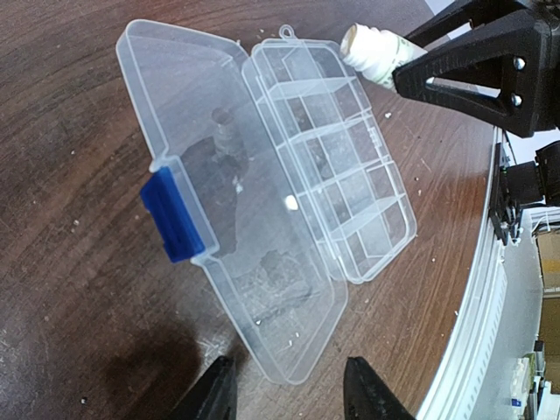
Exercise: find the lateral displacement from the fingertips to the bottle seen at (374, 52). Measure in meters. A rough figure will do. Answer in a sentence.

The side offset from the fingertips to the bottle seen at (374, 52) works out to 0.04 m right.

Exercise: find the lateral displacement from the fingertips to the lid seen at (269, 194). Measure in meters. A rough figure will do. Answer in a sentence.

The side offset from the fingertips to the lid seen at (269, 194) works out to 0.01 m left.

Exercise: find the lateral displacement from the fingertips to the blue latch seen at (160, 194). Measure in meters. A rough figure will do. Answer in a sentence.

The side offset from the fingertips to the blue latch seen at (160, 194) works out to 0.03 m left.

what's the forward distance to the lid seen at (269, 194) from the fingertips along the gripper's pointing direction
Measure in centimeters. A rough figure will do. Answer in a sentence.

Along the gripper's pointing direction, the lid seen at (269, 194) lies ahead of the fingertips by 6 cm.

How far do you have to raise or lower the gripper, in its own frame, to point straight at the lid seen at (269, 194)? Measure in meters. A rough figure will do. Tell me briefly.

Go 0.04 m up.

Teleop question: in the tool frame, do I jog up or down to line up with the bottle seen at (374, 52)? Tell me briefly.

Go up.

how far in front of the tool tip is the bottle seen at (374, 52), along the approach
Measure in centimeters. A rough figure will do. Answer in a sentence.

Projected onto the approach axis, the distance from the fingertips to the bottle seen at (374, 52) comes to 8 cm.

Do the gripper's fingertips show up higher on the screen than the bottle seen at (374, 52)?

No.

